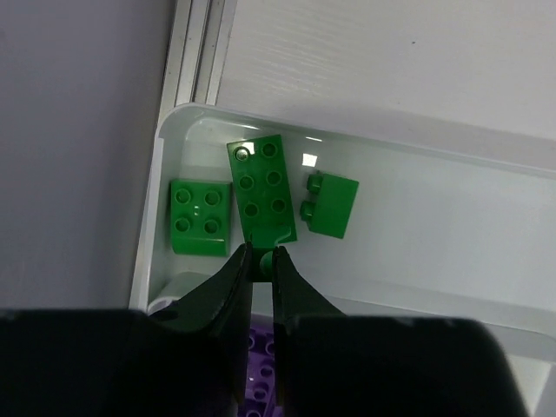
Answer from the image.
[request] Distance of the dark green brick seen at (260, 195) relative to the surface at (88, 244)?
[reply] approx. 9.5 cm
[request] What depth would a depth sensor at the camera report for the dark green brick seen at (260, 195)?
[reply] approx. 19.4 cm
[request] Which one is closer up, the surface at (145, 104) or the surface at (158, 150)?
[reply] the surface at (158, 150)
